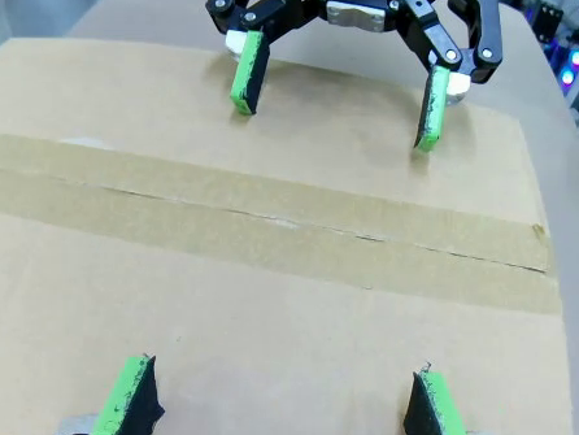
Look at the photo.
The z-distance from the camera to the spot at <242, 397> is 5.4 inches.
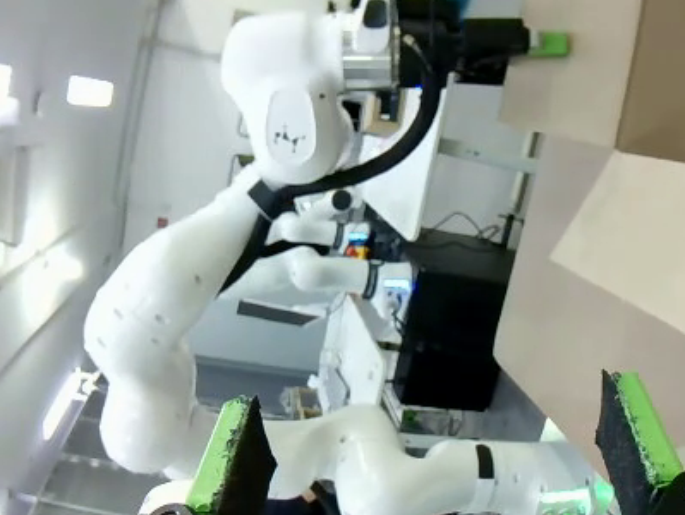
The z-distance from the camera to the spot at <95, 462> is 136.3 inches.
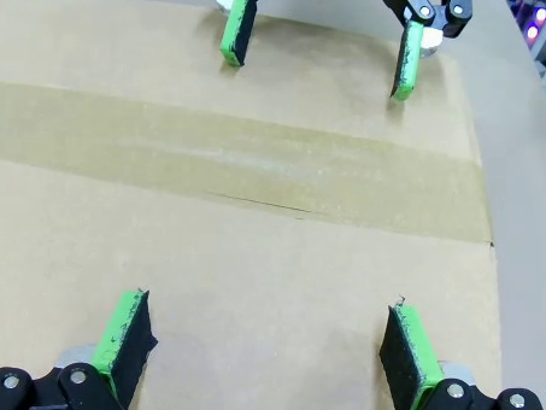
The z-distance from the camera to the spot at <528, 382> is 9.8 inches.
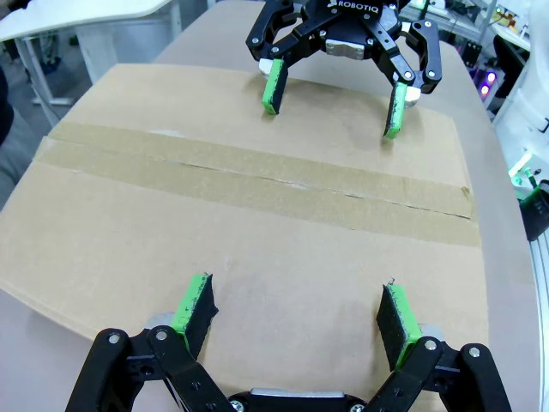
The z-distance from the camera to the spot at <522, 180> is 19.7 inches.
